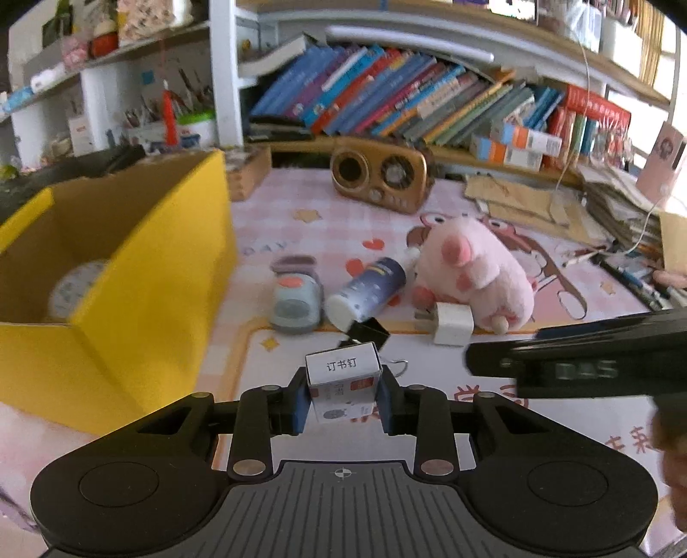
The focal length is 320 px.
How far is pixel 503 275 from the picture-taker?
8.90 inches

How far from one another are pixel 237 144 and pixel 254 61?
0.163 metres

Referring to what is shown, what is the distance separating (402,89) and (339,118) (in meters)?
0.134

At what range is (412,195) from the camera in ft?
1.272

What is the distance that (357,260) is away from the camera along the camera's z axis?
328 mm

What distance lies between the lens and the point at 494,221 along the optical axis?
417 mm

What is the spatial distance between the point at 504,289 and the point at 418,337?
7.9 centimetres

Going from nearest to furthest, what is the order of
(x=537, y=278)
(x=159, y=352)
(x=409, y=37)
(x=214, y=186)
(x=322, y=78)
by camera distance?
(x=159, y=352) < (x=214, y=186) < (x=537, y=278) < (x=409, y=37) < (x=322, y=78)

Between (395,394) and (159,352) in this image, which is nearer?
(395,394)

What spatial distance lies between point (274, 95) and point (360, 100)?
0.557 feet

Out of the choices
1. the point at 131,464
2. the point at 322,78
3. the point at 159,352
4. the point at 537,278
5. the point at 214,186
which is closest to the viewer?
the point at 131,464

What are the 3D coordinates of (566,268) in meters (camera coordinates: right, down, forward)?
(0.283, -0.036, 0.339)

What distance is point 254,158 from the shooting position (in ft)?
1.498

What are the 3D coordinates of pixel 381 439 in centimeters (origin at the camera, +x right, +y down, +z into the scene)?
(2.3, 9.0, 18.7)

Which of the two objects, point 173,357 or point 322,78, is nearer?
point 173,357

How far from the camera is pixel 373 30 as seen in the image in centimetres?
41.2

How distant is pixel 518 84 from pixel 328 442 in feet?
2.255

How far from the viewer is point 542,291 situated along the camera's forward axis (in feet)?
0.986

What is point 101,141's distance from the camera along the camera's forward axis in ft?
1.851

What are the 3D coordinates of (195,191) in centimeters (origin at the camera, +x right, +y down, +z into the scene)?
(-10.8, -7.6, 20.6)

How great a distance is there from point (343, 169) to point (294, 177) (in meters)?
0.123

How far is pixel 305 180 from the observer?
19.35 inches

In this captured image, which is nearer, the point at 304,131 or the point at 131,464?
the point at 131,464
